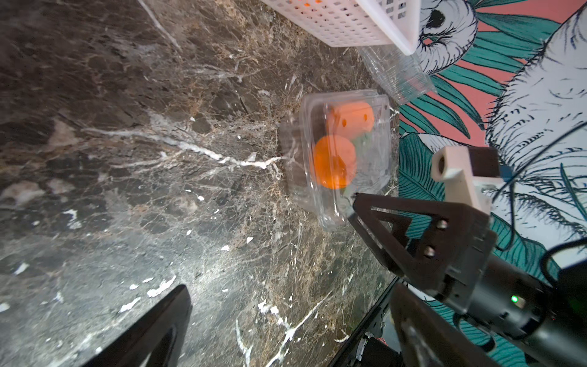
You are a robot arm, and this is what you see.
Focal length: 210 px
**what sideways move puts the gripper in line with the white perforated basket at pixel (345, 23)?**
About 6.0 cm to the right.

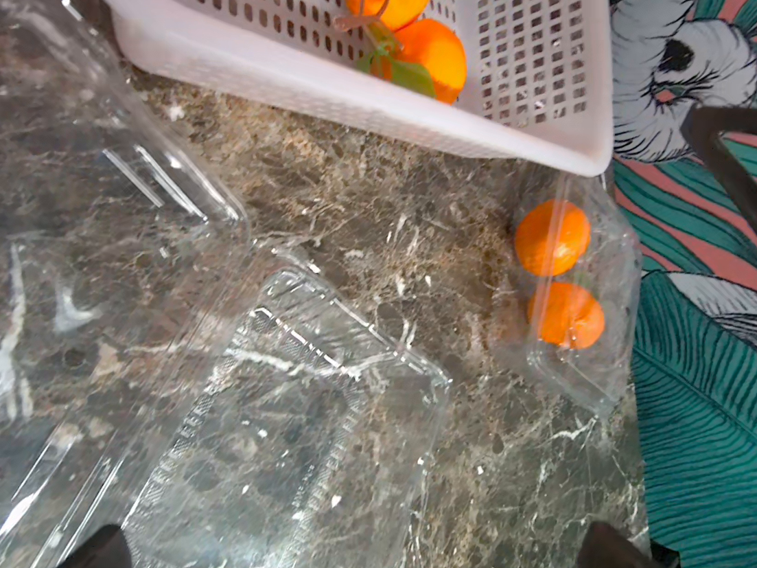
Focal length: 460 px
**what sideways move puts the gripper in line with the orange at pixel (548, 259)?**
About 16.3 cm to the right.

